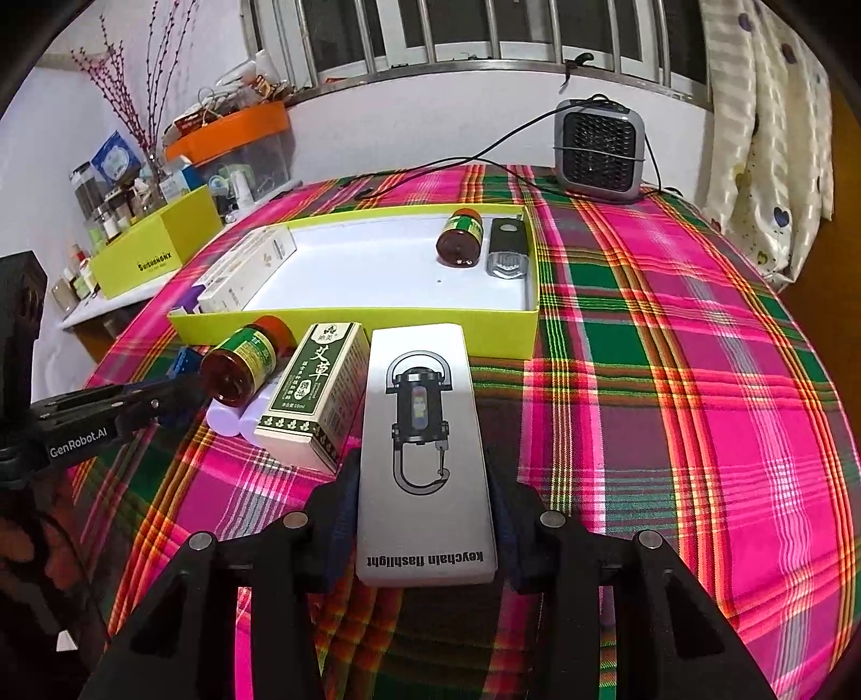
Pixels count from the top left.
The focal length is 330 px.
Of the white box near (425,523) and the brown bottle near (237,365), which is smaller once you account for perspective? Format: JSON
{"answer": "brown bottle"}
Using the small grey heater as the baseline, is the white box near (425,523) closer to the camera or farther from it? Format: JSON
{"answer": "closer"}
To place the brown bottle at the white box near (425,523), which direction across the image would it travel, left or right? Format: JSON
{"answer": "right"}
Considering the location of the small grey heater near (599,139), what displacement along the camera's left/right, up/down and forward/back would the brown bottle near (237,365) need to reach it? [millimetres] Positive means right and up and forward. Format: JSON
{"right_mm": 307, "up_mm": 284, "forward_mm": 155}
Determine whether the brown bottle is down or up from the white box near (425,523) in the image. Format: JSON
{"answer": "up"}
